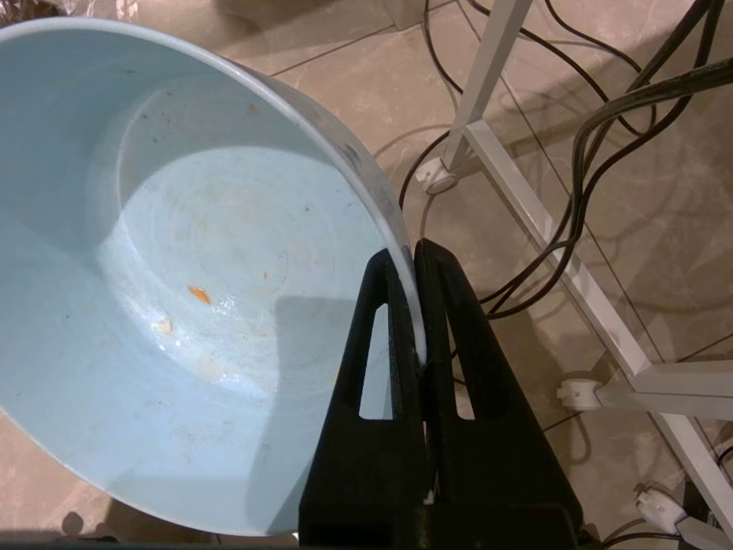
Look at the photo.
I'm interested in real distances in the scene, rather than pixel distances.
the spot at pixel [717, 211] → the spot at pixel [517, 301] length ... 31.3 cm
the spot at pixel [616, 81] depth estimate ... 73.4 cm
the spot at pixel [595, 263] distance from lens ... 68.2 cm
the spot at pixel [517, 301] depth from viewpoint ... 67.4 cm
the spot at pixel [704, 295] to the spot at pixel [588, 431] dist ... 24.5 cm
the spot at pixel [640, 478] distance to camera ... 63.6 cm
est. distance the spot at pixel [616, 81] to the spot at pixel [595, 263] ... 27.6 cm
